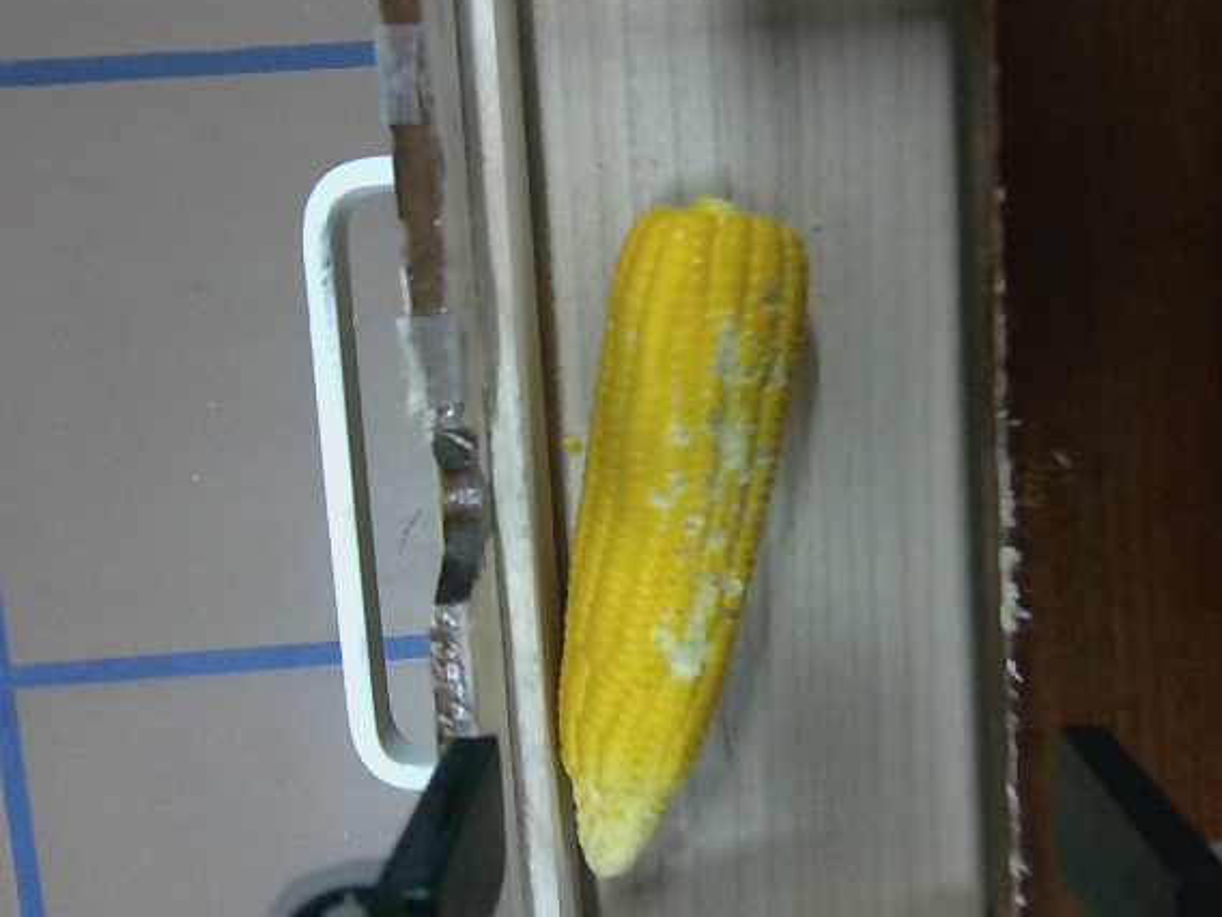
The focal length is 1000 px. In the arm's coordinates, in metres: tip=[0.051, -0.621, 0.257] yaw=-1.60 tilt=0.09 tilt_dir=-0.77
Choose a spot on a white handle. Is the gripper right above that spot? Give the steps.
White handle: at (403, 765)
Where the gripper would land: (724, 615)
Error right in the picture ≈ -0.085 m
Error up in the picture ≈ -0.041 m
Picture right, in the arm's axes = (cos(yaw), sin(yaw)) = (cos(-1.60), sin(-1.60)) = (-0.029, -1.000)
Picture up, in the arm's axes = (-sin(yaw), cos(yaw)) = (1.000, -0.029)
Move = error right × picture right + error up × picture up = -0.085 × (-0.029, -1.000) + (-0.041) × (1.000, -0.029) = (-0.039, 0.086) m
Target = tip + move = (0.051, -0.621) + (-0.039, 0.086) = (0.012, -0.535) m
Distance to move = √((-0.039)² + 0.086²) = 0.094 m
Lined up (within 0.02 m)? 0.094 ≥ 0.02, so no
